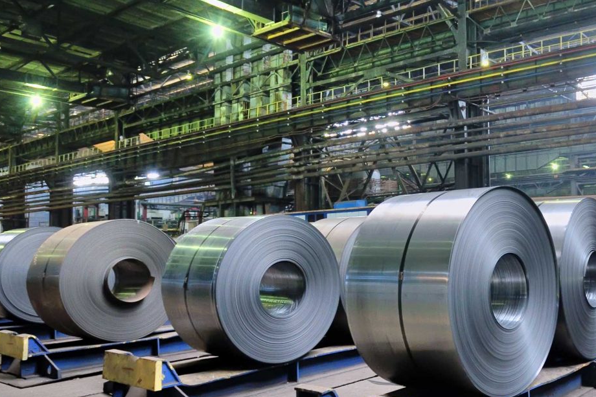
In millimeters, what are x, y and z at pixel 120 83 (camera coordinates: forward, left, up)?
(22877, 6801, 4378)

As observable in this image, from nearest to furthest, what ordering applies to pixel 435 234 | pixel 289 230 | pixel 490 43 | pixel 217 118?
pixel 435 234, pixel 289 230, pixel 490 43, pixel 217 118

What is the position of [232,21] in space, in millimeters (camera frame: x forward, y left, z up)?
(17848, 1938, 5296)

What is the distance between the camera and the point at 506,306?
4.25 metres

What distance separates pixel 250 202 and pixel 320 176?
273 centimetres

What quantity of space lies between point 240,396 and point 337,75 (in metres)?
15.9

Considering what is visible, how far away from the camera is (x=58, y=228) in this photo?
8.48 m

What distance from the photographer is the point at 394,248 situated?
148 inches

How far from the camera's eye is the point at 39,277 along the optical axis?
6658mm

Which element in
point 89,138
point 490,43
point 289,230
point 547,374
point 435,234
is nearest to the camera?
point 435,234

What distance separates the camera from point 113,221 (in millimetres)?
6959

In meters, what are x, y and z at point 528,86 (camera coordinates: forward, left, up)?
(13.28, -5.22, 2.53)

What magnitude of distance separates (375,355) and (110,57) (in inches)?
807

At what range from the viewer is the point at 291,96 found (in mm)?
20197

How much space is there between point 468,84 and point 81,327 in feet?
34.9

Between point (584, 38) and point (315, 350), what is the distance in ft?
62.2

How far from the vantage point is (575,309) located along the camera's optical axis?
4.87 m

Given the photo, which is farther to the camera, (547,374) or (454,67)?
(454,67)

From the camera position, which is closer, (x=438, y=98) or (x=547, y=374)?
(x=547, y=374)

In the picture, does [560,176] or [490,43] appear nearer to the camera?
[490,43]

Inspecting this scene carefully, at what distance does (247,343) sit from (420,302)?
2.07 m

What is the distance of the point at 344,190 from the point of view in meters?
18.1

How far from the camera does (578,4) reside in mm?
15919
